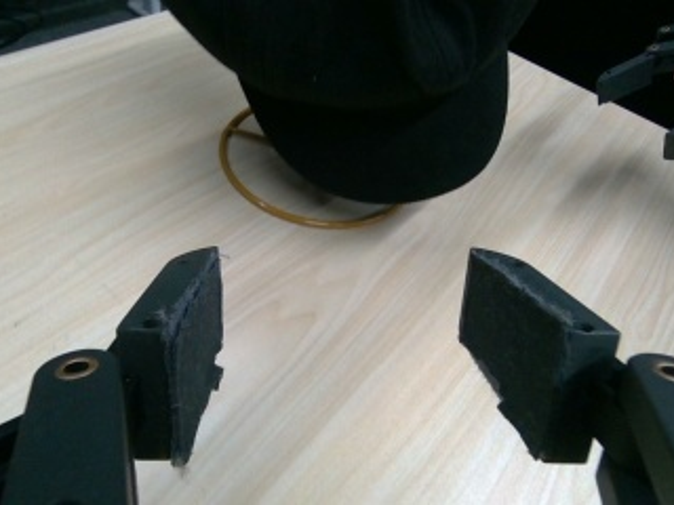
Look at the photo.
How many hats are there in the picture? Just one.
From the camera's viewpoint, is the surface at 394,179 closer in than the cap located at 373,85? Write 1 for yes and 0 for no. 0
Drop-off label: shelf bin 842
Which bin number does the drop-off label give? Bin 842.
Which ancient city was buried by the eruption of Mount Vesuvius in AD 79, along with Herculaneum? Pompeii.
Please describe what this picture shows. A black cap sits on a stand with a yellowish-brown ring base on a light wood-grain table, with two dark gripper fingers in the foreground.
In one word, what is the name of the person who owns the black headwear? Can't tell; the photo doesn't show who owns it.
